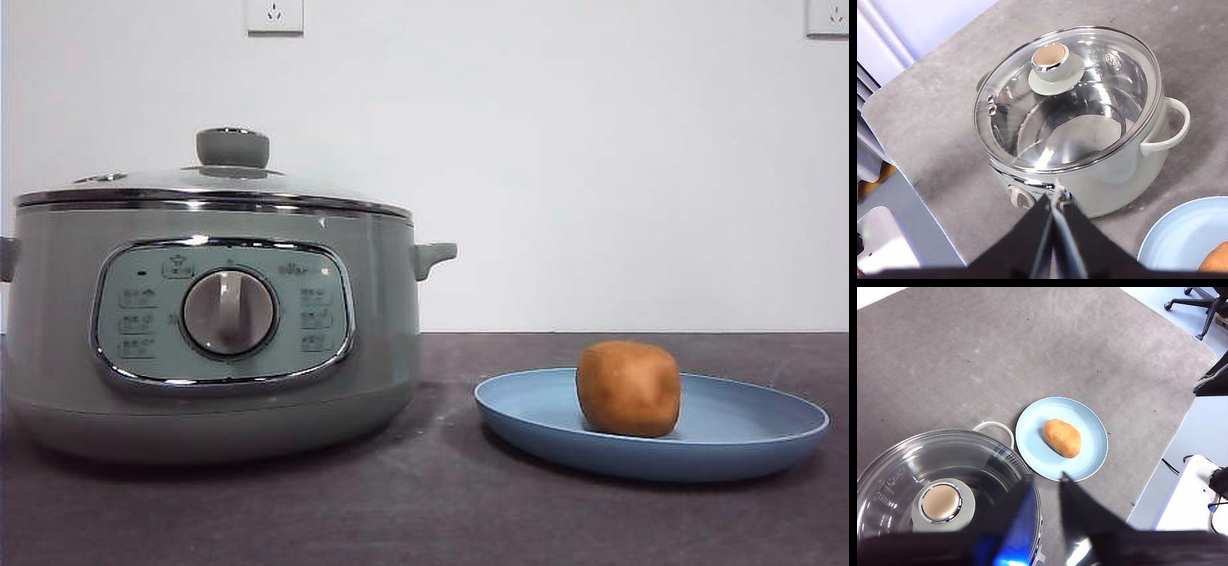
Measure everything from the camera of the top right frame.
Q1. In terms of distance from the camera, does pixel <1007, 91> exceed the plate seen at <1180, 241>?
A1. Yes.

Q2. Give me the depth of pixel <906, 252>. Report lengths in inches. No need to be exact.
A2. Approximately 23in.

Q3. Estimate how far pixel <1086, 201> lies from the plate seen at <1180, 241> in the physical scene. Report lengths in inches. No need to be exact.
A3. Approximately 5in.

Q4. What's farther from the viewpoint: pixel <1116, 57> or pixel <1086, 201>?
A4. Pixel <1116, 57>.

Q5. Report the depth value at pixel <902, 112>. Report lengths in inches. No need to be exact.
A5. Approximately 29in.

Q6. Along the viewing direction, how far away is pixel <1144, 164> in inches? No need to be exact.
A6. Approximately 16in.

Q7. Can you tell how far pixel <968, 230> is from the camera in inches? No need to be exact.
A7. Approximately 20in.

